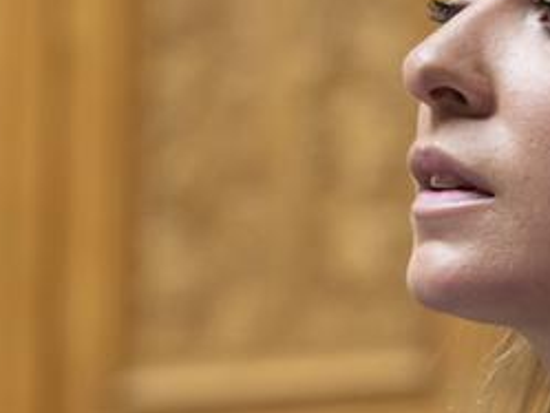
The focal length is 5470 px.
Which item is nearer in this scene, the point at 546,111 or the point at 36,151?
the point at 546,111

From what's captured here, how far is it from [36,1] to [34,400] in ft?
1.87

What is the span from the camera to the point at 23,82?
7738 millimetres

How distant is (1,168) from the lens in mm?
7764

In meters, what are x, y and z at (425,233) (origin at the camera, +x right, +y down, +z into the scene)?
(0.09, 0.02, 3.27)

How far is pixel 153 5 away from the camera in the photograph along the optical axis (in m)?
7.55

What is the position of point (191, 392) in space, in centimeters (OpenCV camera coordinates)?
(-11, 25, 735)

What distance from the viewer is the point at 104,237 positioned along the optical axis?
7.55 meters

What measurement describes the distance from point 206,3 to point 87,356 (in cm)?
53

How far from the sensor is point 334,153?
282 inches

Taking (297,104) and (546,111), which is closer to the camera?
(546,111)

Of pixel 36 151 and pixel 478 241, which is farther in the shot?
pixel 36 151

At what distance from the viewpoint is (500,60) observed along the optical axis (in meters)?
3.27

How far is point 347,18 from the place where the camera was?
7.15 metres

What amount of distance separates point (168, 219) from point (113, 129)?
0.55 ft

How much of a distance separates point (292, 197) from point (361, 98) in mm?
208

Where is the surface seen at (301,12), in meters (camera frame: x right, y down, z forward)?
(0.04, -0.26, 7.25)

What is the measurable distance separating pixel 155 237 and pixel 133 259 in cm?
7

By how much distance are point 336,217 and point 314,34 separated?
0.82ft

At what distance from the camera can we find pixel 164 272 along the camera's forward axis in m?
7.50

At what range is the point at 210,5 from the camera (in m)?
7.44
